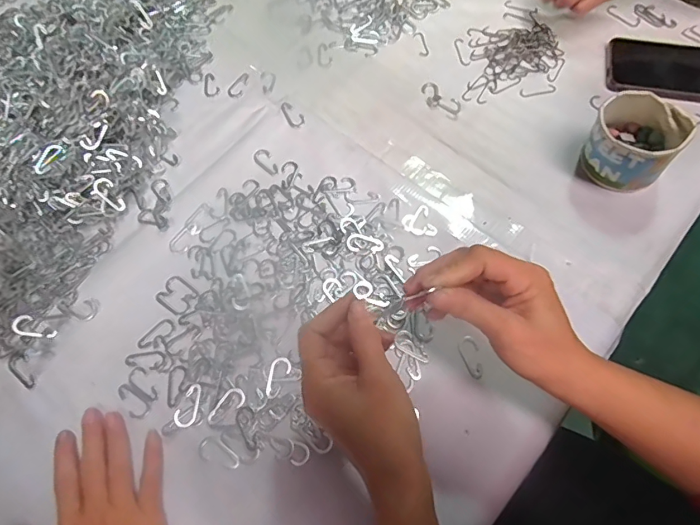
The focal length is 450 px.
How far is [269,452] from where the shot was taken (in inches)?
14.75

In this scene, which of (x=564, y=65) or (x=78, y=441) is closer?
(x=78, y=441)

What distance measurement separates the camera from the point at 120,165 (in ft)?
1.58

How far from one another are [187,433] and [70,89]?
0.38 meters

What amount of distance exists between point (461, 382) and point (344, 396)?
0.16 m

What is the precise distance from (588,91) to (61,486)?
66.0cm

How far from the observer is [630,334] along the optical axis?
127.7 centimetres

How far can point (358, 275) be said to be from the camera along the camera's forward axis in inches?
17.23

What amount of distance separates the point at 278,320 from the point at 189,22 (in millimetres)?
427

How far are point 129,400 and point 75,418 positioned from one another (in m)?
0.05

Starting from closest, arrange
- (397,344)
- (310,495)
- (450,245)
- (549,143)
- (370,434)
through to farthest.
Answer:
(370,434) < (310,495) < (397,344) < (450,245) < (549,143)

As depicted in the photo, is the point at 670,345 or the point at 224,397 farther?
the point at 670,345

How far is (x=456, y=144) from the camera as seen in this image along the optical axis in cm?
50.0

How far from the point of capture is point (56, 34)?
496 mm

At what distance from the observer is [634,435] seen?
283mm

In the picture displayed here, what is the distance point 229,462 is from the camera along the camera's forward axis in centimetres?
37.4

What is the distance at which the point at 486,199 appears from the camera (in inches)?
18.57

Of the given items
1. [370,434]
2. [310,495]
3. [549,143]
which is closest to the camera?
[370,434]

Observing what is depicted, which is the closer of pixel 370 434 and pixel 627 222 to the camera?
pixel 370 434

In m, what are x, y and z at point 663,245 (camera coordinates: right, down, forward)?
(0.309, -0.017, 0.440)

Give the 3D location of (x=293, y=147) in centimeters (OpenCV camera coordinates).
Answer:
(-6.3, -12.9, 50.2)

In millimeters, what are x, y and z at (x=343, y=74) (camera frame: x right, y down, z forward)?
(-9, -231, 549)

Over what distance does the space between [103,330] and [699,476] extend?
0.47 metres
